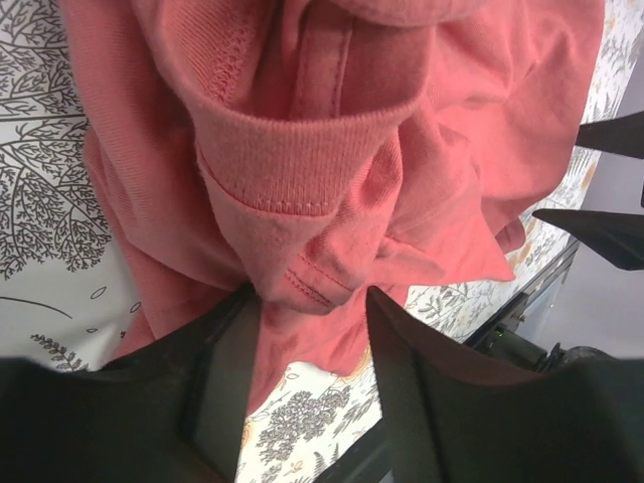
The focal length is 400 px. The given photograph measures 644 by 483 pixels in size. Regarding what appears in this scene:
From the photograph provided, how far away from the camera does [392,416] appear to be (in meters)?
0.098

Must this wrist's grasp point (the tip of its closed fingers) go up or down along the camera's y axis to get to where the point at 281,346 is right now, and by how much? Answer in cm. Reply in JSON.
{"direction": "down", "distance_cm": 2.8}

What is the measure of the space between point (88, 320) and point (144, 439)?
0.094m

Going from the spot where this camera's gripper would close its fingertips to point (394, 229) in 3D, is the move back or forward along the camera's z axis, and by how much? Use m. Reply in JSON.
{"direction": "forward", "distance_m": 0.025}

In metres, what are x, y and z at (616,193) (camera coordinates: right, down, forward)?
(0.446, -0.076, 0.575)

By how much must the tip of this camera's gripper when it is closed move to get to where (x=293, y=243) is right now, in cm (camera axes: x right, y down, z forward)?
(-0.3, -1.8, -6.1)

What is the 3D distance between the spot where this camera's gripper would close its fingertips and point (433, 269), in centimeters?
9.6

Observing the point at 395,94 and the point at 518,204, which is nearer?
the point at 395,94

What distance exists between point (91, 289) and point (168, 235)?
0.042 metres

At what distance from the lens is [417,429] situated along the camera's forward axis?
0.076 metres

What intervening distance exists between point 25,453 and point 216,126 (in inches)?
2.11

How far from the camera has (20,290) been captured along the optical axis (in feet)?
0.383

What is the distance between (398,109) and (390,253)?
11.7 cm

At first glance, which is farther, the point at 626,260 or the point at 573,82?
the point at 626,260

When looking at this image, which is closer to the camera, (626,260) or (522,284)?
(626,260)

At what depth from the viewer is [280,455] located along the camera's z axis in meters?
0.261

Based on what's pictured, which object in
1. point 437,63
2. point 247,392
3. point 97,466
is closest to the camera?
point 97,466

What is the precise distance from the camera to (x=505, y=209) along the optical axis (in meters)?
0.268

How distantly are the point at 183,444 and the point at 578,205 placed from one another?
641 millimetres

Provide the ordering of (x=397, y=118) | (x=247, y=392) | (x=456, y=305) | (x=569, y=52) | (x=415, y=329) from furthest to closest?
(x=456, y=305) → (x=569, y=52) → (x=247, y=392) → (x=415, y=329) → (x=397, y=118)

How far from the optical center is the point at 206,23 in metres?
0.077

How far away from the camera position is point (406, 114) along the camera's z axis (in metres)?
0.073

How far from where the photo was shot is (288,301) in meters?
0.115

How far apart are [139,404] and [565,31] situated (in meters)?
0.262

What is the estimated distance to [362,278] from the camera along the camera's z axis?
0.410ft

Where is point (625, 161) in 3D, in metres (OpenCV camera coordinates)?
(0.434, -0.117, 0.544)

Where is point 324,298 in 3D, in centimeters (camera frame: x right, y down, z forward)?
(0.3, 1.6, 12.0)
